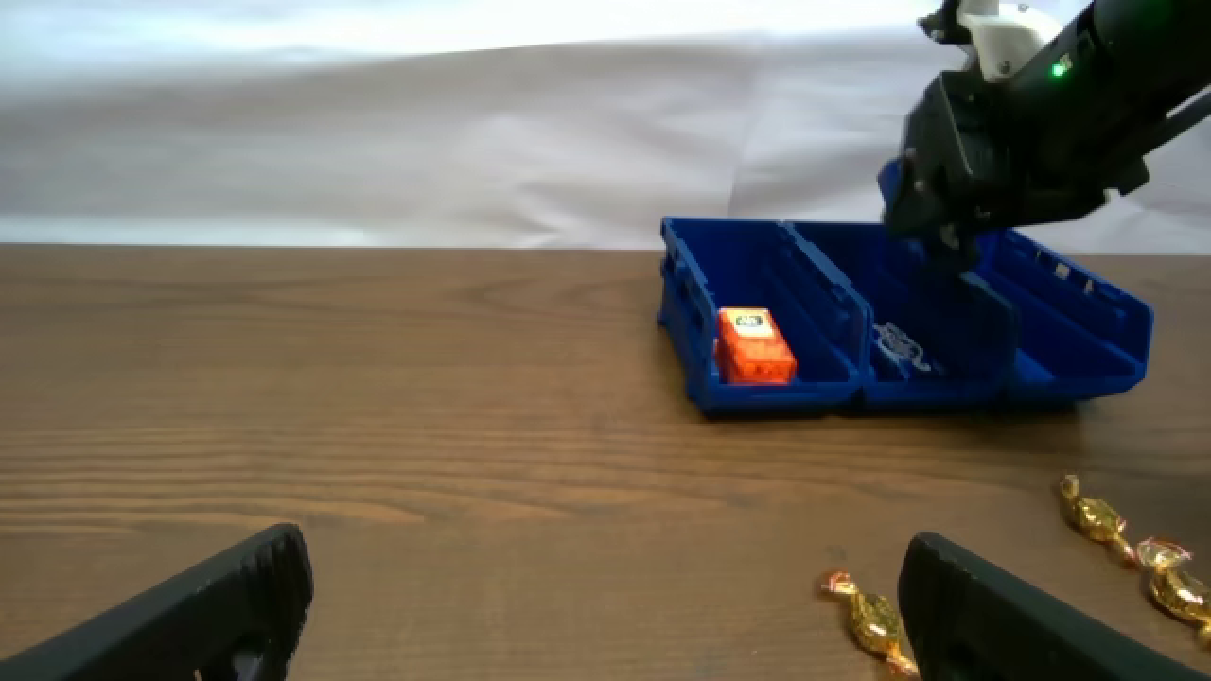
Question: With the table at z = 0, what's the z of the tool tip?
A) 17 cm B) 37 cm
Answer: A

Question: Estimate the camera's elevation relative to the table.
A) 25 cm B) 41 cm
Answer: A

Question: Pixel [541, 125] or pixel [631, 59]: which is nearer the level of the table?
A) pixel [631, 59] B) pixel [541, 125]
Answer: B

